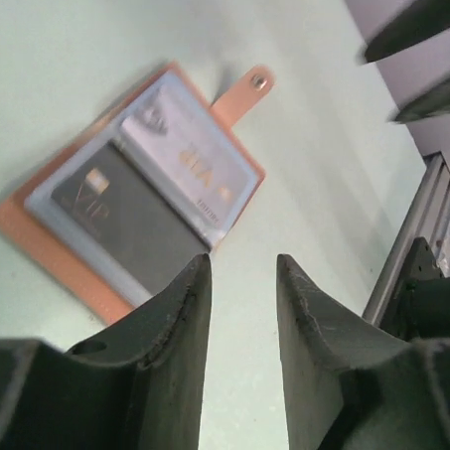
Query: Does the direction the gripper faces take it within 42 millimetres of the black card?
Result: no
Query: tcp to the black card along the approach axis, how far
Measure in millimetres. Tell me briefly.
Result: Looks like 61 millimetres.
